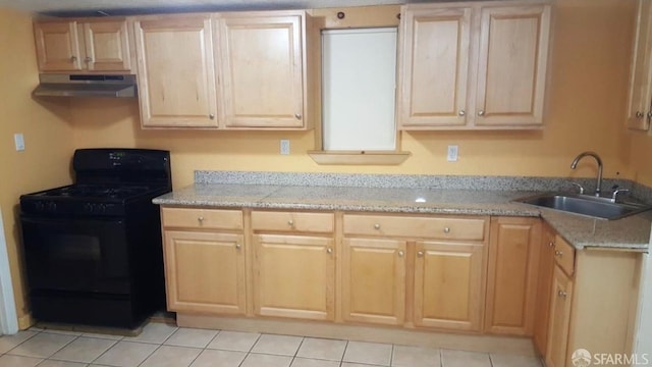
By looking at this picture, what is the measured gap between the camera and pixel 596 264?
1.88m

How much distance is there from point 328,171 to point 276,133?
1.52 ft

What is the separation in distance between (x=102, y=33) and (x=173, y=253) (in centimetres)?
150

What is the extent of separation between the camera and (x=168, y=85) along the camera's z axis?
282cm

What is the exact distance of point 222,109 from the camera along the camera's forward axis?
2818mm

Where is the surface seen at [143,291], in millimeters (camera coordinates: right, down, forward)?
(-1221, 718, 2891)

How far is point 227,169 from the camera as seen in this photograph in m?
3.21

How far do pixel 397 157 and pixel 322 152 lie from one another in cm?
52

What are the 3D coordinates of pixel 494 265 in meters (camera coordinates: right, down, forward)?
(0.95, 0.46, 2.44)

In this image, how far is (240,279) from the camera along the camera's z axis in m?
2.75

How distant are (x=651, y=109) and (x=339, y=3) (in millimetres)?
1797

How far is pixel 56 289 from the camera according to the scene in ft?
9.35

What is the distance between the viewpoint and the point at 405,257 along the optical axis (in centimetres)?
253

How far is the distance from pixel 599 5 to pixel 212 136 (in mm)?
2659

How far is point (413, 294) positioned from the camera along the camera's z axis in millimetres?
2570

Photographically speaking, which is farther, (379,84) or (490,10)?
(379,84)

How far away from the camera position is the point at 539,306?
7.84 feet

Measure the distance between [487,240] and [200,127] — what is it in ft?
6.31

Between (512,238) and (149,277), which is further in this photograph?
(149,277)

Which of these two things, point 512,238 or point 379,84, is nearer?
point 512,238

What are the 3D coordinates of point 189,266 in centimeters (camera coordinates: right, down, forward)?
(-88, 54, 279)
